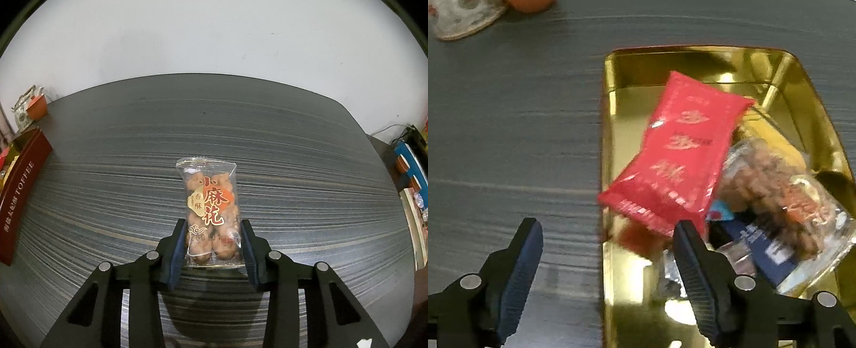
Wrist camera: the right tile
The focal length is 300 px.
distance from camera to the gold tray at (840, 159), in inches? Seen from the camera, the gold tray at (840, 159) lies at a depth of 7.4 in.
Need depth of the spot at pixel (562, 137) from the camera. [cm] Measured from the camera, the spot at pixel (562, 137) is 24.7 cm away.
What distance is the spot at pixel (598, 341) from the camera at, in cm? The spot at pixel (598, 341) appears at a camera distance of 17.6 cm.
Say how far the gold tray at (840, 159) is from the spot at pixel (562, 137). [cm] As the crow flies, the gold tray at (840, 159) to the spot at pixel (562, 137) is 22.9 cm.
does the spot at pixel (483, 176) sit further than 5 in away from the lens yes
